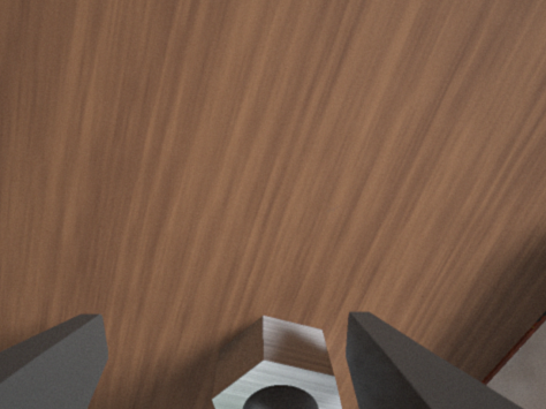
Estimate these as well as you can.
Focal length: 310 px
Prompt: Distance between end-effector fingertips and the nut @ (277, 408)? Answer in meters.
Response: 0.042 meters

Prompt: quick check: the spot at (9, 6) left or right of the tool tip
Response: Left

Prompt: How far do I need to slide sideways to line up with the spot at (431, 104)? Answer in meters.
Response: Right 0.059 meters

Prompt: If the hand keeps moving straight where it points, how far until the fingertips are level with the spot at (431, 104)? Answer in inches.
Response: 0.4 inches

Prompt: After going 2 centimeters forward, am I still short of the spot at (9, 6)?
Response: No

